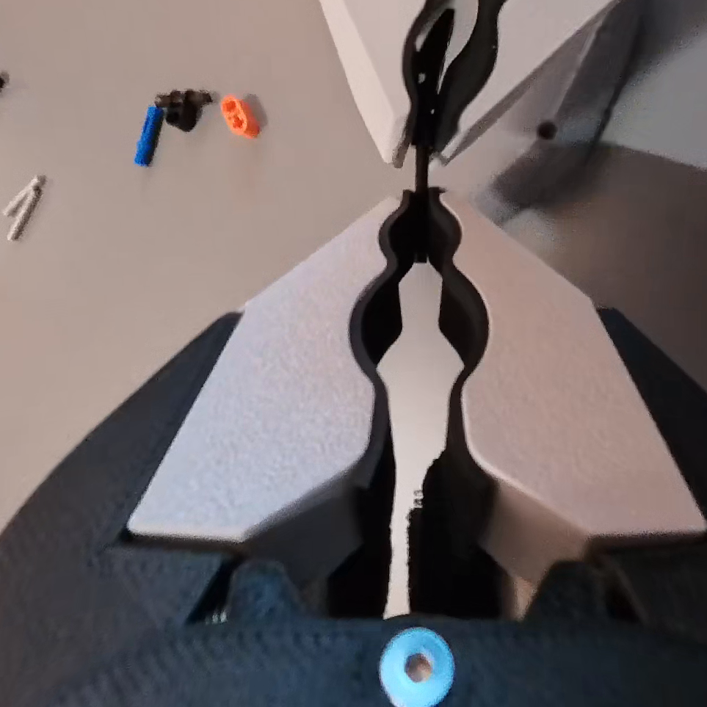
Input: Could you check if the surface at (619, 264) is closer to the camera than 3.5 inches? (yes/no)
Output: No.
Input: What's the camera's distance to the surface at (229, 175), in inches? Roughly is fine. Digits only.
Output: 9
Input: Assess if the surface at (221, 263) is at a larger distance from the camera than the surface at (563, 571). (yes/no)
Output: Yes.
